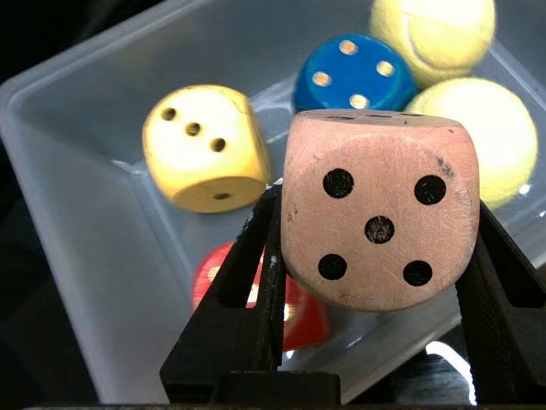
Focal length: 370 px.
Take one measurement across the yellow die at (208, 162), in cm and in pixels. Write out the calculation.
True size ~ 6.5 cm
Edge pixels: (181, 89), (226, 211)
Apparent size = sqrt((226 - 181)**2 + (211 - 89)**2) = 130 px
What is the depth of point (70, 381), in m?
0.184
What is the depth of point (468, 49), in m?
0.162
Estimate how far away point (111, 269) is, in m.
0.165
